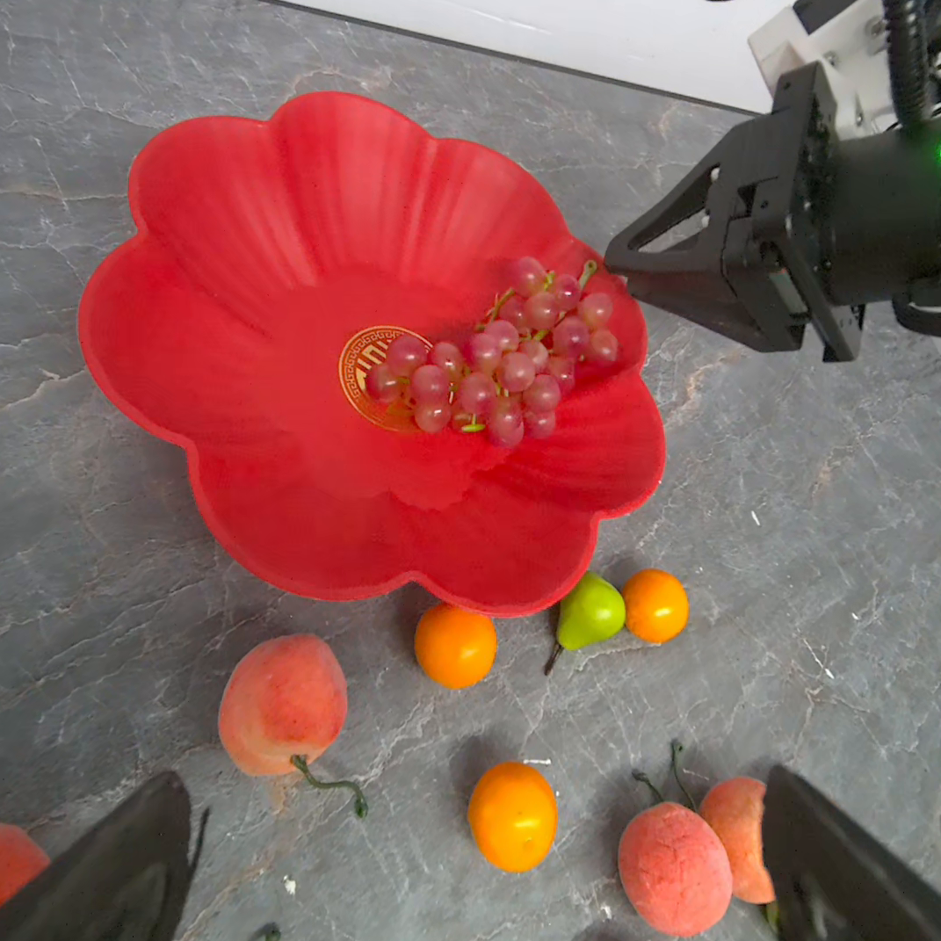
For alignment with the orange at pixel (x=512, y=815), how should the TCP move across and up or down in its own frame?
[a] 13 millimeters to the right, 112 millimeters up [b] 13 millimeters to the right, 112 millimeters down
b
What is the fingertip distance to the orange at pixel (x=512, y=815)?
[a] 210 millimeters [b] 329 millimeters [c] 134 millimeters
c
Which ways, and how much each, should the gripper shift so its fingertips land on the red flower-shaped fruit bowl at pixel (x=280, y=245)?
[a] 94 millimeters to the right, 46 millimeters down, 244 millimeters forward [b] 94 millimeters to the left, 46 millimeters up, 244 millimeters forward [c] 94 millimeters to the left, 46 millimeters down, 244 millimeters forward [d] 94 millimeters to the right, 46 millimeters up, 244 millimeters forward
b
